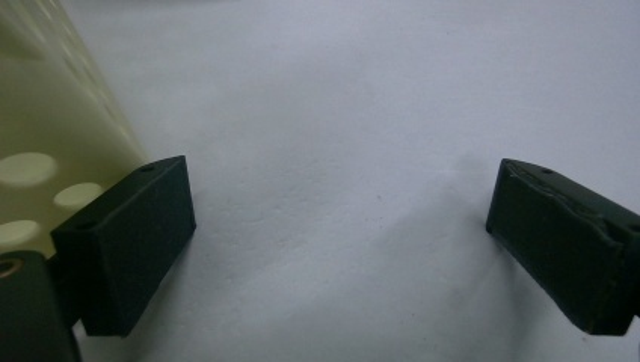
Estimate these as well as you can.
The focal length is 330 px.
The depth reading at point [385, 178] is 0.11 metres.
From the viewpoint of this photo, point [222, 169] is 0.11 metres away.
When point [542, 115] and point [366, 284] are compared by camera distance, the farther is point [542, 115].
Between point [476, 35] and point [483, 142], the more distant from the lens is point [476, 35].
